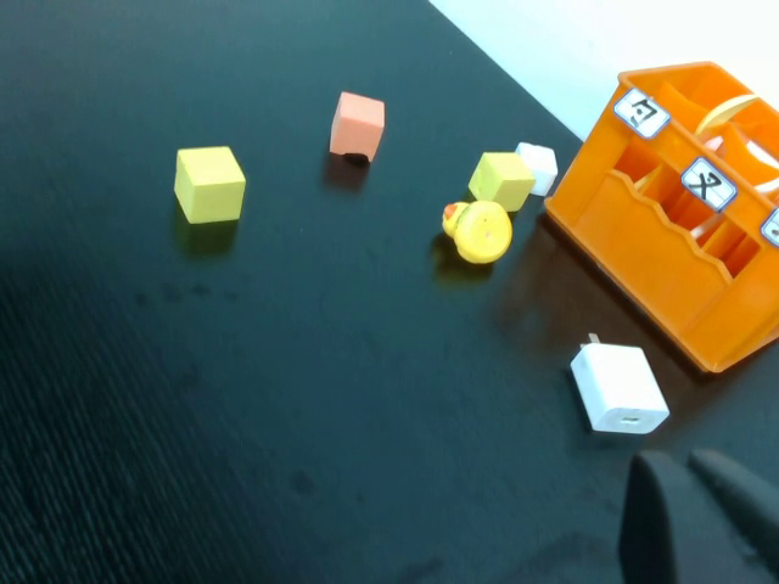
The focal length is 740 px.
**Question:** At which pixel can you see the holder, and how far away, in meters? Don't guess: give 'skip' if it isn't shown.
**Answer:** [681, 256], 0.55 m

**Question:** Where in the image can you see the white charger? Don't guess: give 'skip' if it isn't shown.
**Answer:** [618, 387]

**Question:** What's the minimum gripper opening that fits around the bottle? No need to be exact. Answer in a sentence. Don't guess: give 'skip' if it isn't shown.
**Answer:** skip

